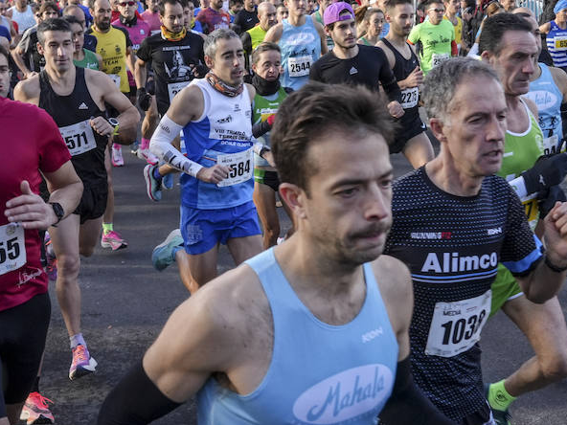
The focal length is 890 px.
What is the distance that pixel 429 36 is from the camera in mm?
10769

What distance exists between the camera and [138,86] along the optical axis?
36.2 ft

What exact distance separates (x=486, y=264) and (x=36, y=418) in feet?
9.63

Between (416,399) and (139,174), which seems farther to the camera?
(139,174)

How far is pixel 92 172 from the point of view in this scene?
6.55m

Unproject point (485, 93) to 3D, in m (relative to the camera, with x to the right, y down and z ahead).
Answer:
(0.69, -0.41, 3.00)

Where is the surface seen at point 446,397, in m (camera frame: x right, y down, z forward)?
(0.57, 0.65, 3.08)

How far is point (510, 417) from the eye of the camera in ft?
15.4

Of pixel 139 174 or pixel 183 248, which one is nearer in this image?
pixel 183 248

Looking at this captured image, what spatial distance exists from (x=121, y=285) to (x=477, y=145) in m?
4.84

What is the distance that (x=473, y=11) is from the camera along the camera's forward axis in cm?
1953

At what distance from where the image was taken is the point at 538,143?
440cm

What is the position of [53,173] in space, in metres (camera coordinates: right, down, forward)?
(-0.96, -0.16, 3.83)

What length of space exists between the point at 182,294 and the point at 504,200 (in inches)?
167

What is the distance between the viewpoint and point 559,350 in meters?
3.79

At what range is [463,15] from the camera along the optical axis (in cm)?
1783

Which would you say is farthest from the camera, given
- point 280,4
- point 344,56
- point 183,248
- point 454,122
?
point 280,4

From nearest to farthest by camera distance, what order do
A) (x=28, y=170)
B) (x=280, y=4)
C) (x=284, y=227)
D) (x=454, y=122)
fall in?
1. (x=454, y=122)
2. (x=28, y=170)
3. (x=284, y=227)
4. (x=280, y=4)

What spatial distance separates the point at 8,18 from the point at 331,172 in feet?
58.1

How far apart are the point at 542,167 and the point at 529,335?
2.67ft

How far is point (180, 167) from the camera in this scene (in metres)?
5.44

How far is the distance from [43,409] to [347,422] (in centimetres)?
335
